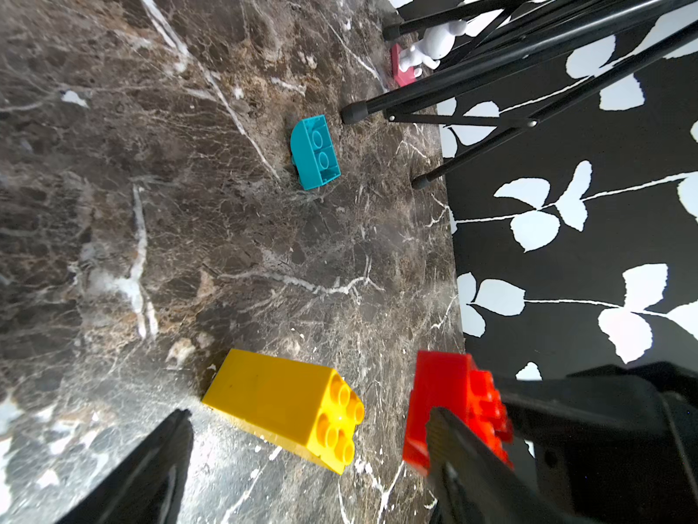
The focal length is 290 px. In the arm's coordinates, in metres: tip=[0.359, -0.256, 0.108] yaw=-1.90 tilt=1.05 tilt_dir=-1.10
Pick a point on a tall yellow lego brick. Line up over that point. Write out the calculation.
Tall yellow lego brick: pixel (288, 401)
Going straight down, the gripper lands at: (170, 383)
Error right in the picture ≈ 0.024 m
Error up in the picture ≈ -0.003 m
Picture right, in the arm's axes = (cos(yaw), sin(yaw)) = (cos(-1.90), sin(-1.90)) = (-0.323, -0.946)
Picture up, in the arm's axes = (-sin(yaw), cos(yaw)) = (0.946, -0.323)
Move = error right × picture right + error up × picture up = 0.024 × (-0.323, -0.946) + (-0.003) × (0.946, -0.323) = (-0.011, -0.022) m
Target = tip + move = (0.359, -0.256) + (-0.011, -0.022) = (0.348, -0.278) m
Length of the move = √((-0.011)² + (-0.022)²) = 0.025 m
Lined up before the move (within 0.02 m)? 0.025 ≥ 0.02, so no
